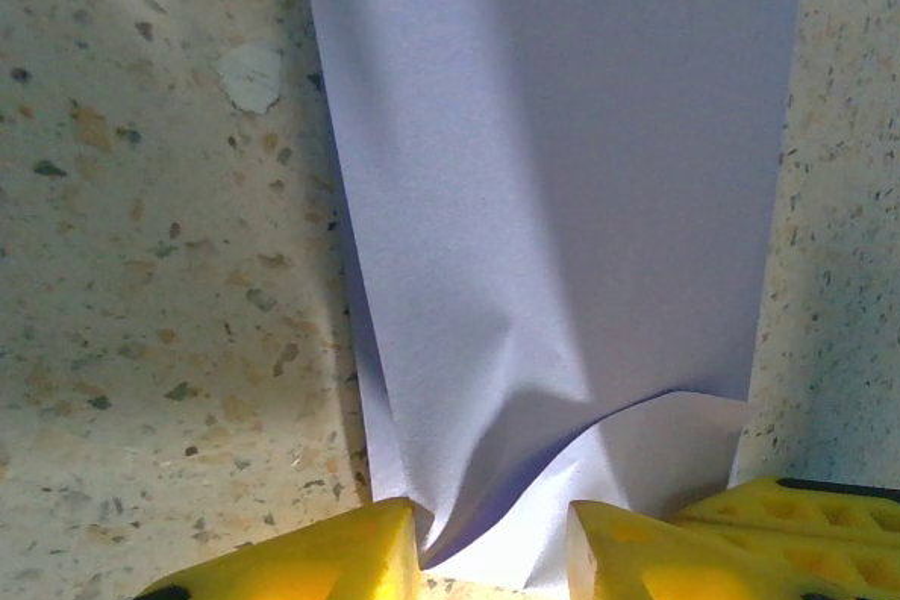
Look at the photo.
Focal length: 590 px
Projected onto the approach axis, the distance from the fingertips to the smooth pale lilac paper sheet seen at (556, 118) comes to 3.3 centimetres.
